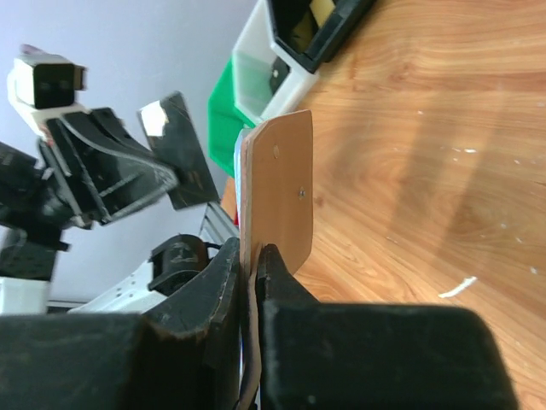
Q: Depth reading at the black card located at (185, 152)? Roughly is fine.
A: Roughly 280 mm.
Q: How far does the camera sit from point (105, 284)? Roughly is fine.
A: That's 807 mm.
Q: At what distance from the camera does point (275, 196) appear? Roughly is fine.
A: 142 mm from the camera.
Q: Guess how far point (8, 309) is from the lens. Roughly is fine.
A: Close to 426 mm.
